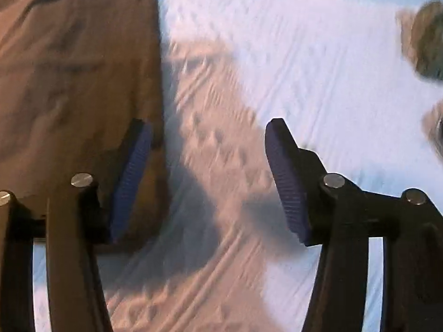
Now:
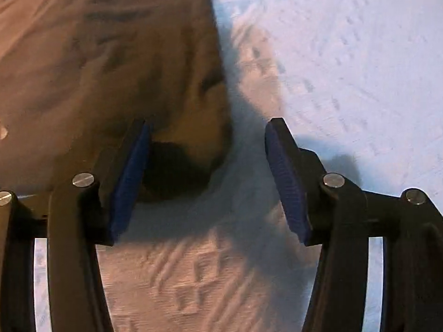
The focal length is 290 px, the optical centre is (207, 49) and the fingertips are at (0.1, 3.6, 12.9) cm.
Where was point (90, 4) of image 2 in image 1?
[46, 51]
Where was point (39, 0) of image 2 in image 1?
[2, 34]
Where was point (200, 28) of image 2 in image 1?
[147, 88]
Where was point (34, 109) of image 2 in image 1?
out of view
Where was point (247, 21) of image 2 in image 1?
[193, 83]
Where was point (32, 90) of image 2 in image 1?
out of view
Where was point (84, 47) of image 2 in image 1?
[36, 99]
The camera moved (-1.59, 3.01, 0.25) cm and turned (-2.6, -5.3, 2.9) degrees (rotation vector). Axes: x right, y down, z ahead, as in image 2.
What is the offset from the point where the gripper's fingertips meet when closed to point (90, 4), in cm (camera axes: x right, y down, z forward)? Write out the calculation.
In image 1: (46, 51)
Lens distortion: too large to triangulate
Depth ≈ 19.3 cm
Right of the camera ≈ -8.3 cm
Down from the camera ≈ -3.2 cm
From the fingertips = (right, down, depth) - fingertips = (-8.3, -3.2, 19.3) - (0.1, 3.6, 12.9) = (-8.4, -6.8, 6.4) cm
Between the fingers? no
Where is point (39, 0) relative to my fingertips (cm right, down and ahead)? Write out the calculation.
In image 1: (2, 34)
Lens distortion: too large to triangulate
Depth ≈ 21.8 cm
Right of the camera ≈ -14.5 cm
Down from the camera ≈ -4.2 cm
From the fingertips = (right, down, depth) - fingertips = (-14.5, -4.2, 21.8) - (0.1, 3.6, 12.9) = (-14.6, -7.8, 8.9) cm
Between the fingers? no
